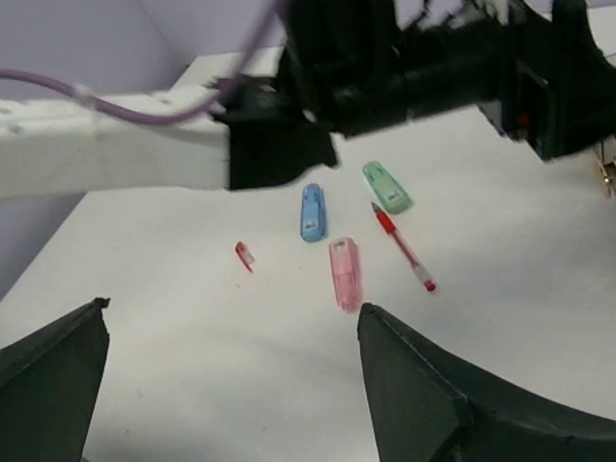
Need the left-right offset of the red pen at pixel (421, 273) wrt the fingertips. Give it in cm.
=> right by 16.4 cm
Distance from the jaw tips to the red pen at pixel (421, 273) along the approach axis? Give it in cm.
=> approx. 22.3 cm
